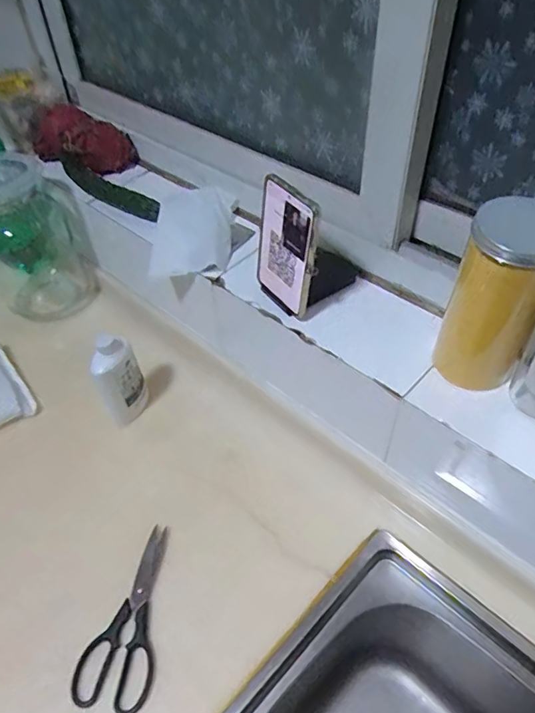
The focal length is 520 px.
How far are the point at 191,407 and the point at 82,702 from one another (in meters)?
0.374

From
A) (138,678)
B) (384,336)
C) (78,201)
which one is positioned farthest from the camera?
(78,201)

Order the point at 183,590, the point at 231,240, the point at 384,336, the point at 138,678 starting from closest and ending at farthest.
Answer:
the point at 138,678 < the point at 183,590 < the point at 384,336 < the point at 231,240

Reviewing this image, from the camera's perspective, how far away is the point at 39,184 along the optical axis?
83.8cm

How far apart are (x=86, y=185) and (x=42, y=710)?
747 mm

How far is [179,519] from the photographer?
65.3 cm

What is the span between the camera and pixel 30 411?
2.547 feet

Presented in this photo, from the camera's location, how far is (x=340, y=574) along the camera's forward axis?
23.30 inches

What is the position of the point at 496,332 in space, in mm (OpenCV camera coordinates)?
(224, -23, 513)

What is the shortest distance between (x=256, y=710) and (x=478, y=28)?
0.698m

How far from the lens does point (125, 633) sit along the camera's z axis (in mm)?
559

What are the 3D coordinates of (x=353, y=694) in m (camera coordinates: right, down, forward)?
(0.114, 0.449, 0.670)

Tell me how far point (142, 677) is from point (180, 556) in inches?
5.31

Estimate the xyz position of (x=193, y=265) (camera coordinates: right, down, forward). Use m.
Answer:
(-0.100, -0.122, 0.707)

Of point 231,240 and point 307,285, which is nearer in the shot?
point 307,285

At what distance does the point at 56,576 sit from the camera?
23.74 inches

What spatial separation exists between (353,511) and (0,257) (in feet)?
2.513

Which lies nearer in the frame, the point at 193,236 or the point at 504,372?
the point at 504,372

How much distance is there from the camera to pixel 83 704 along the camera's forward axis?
20.39 inches

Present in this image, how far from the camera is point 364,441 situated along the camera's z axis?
27.35 inches

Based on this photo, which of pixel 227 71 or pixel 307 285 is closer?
pixel 307 285

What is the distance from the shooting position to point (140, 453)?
710 mm

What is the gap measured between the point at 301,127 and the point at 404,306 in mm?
256
